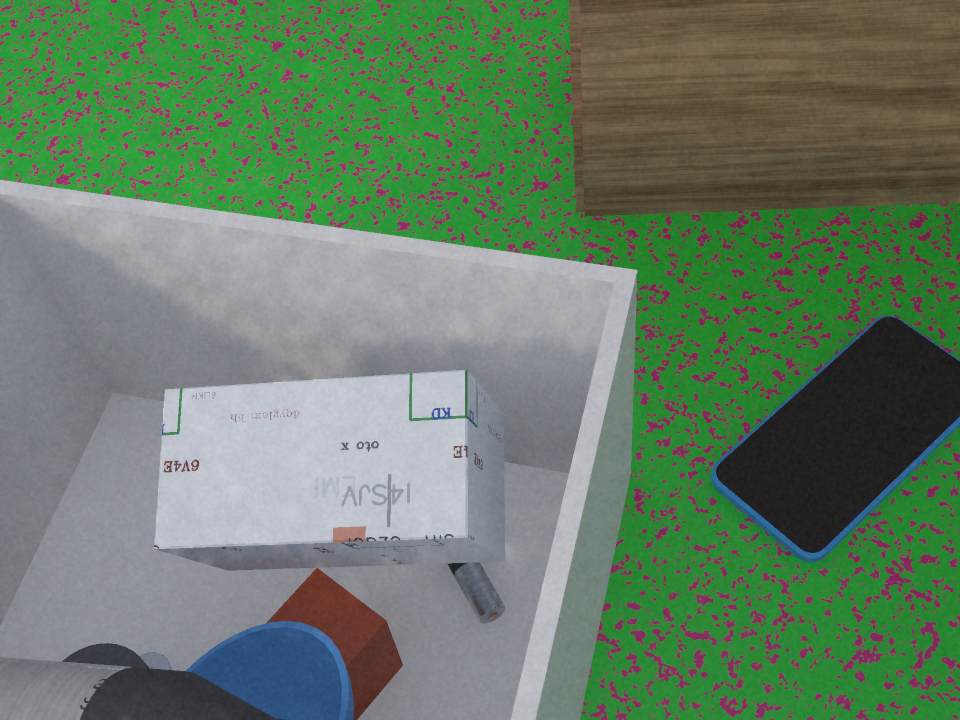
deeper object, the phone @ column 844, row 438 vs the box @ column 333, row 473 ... the phone
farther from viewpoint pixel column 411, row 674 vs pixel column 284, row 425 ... pixel column 411, row 674
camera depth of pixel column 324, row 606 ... 557 mm
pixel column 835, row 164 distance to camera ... 705 mm
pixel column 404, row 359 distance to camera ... 594 mm
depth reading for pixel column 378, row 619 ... 551 mm
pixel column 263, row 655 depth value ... 528 mm
